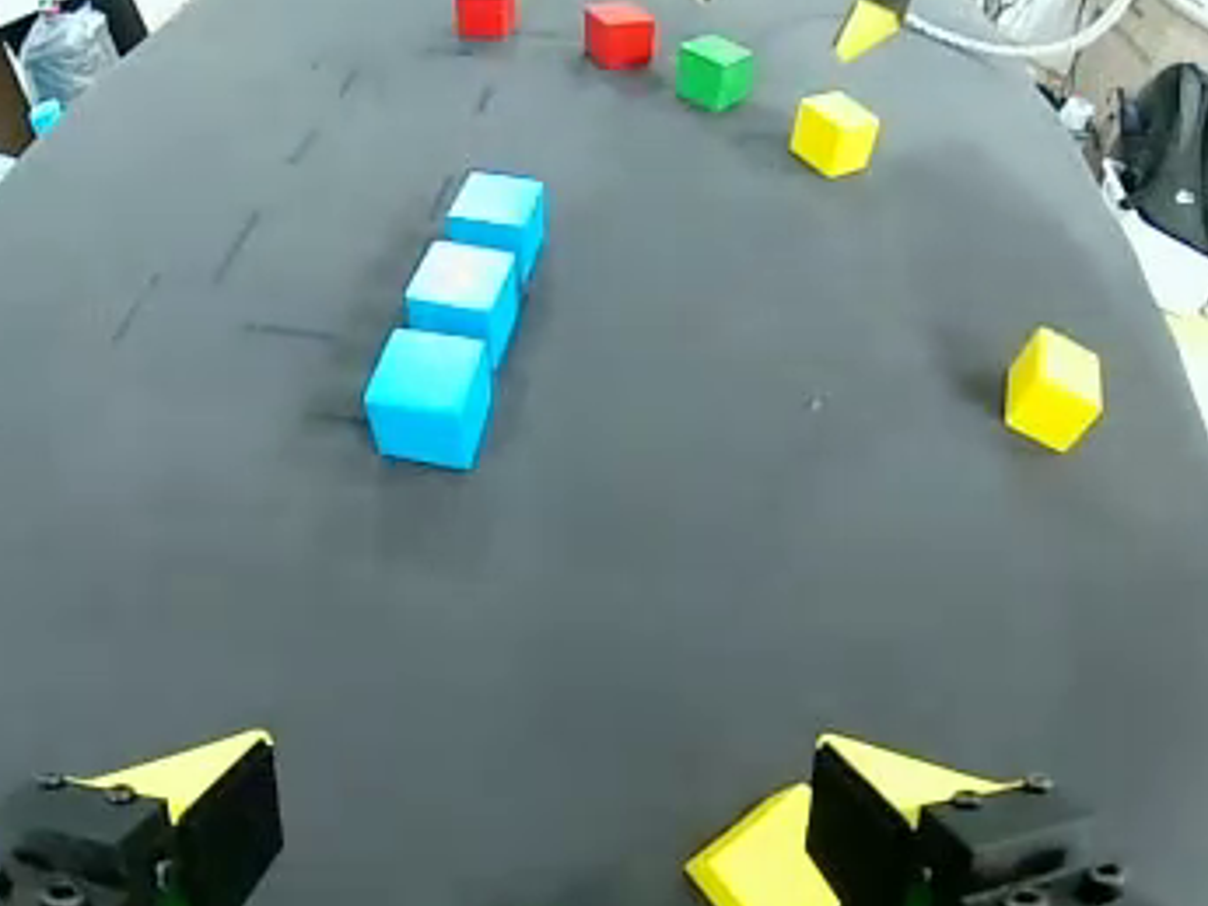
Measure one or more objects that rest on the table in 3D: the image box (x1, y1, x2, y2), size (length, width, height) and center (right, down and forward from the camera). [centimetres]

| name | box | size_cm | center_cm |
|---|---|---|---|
| blue cube | [364, 329, 490, 469] | [3.3, 3.1, 3.0] | [-5.3, -1.4, 22.6] |

